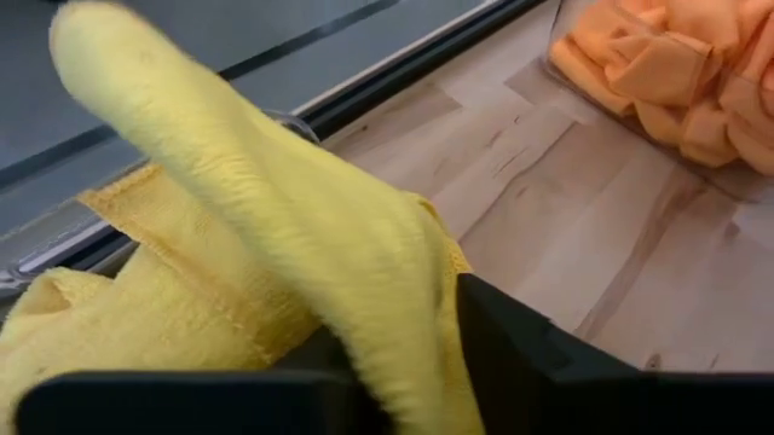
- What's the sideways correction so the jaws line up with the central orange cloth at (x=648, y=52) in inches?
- 7.4in right
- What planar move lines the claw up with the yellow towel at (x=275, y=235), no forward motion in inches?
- 1.4in left / 0.9in up
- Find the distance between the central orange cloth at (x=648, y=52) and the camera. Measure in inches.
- about 11.7in
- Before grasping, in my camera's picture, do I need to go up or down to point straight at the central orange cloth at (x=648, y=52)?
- up
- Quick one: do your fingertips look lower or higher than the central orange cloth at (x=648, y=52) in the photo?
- lower
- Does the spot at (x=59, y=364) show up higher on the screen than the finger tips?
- no
